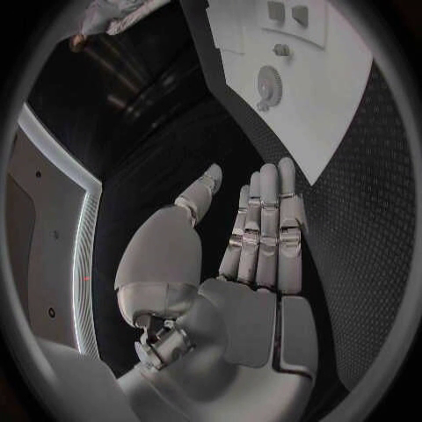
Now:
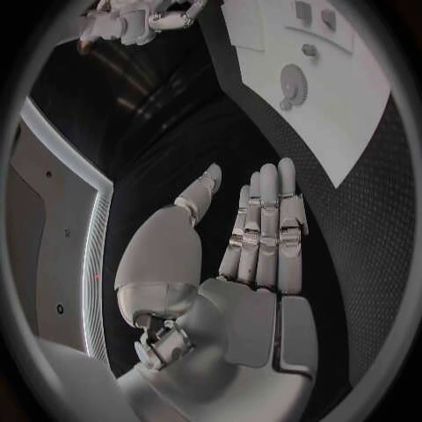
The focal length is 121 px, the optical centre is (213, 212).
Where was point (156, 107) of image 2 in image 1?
[147, 105]
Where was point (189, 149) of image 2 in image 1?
[177, 148]
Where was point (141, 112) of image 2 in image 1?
[132, 110]
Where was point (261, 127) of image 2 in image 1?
[243, 127]
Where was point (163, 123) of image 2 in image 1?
[153, 122]
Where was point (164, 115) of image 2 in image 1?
[154, 114]
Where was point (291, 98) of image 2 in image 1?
[267, 98]
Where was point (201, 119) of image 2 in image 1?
[190, 118]
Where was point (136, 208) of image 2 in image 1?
[125, 208]
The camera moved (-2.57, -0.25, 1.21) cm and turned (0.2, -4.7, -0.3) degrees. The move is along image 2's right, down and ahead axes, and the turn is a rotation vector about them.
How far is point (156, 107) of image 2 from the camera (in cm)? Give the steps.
Same point in image 1: (147, 105)
Lens distortion: too large to triangulate
Depth ~ 127.9 cm
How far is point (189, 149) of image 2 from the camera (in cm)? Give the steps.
Same point in image 1: (177, 148)
Lens distortion: too large to triangulate
Depth ~ 138.0 cm
